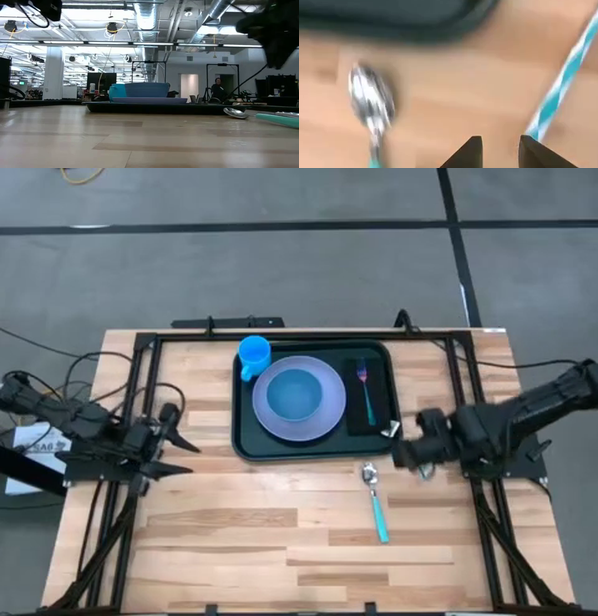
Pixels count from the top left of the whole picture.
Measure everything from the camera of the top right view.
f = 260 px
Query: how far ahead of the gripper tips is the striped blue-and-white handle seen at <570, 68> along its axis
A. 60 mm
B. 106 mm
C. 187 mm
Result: B
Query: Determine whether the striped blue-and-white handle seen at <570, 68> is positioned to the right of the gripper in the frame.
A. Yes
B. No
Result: A
